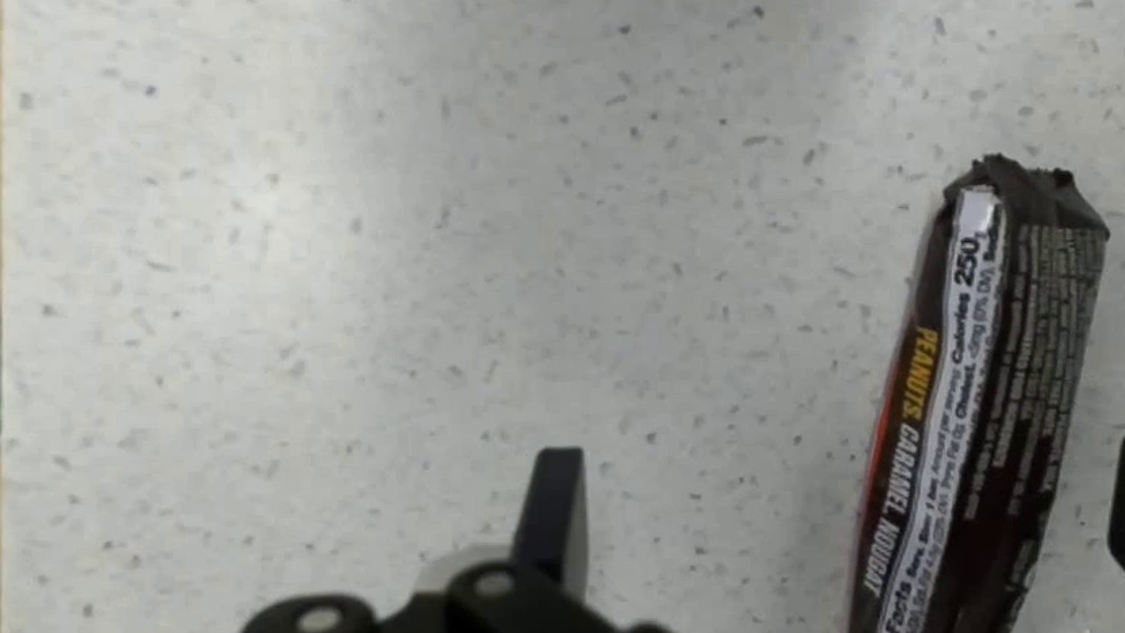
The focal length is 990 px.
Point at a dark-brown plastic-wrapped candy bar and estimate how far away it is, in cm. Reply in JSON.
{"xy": [982, 434], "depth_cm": 18.7}
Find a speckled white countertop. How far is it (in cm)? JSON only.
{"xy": [468, 233], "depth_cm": 19.1}
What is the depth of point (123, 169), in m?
0.181
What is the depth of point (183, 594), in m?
0.210
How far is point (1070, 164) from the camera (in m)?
0.201
